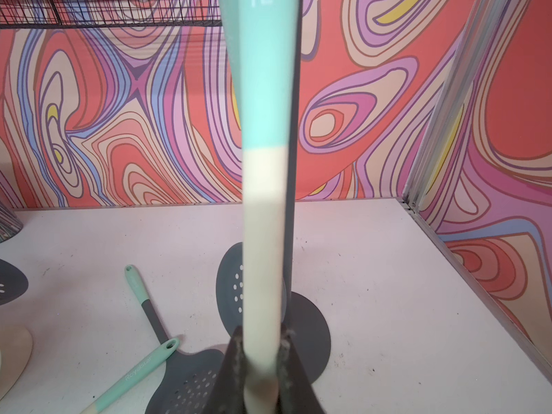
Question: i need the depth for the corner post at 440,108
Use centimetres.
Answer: I'd say 55.6cm.

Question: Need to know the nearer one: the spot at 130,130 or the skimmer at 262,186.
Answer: The skimmer at 262,186, it seems.

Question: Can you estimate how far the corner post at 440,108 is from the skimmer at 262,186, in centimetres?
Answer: I'd say 65.2cm.

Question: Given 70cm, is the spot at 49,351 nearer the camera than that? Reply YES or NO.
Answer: YES

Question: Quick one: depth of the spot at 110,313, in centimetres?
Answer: 37.9cm, roughly.

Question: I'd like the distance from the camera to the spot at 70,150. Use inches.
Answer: The camera is 21.8in from the spot at 70,150.

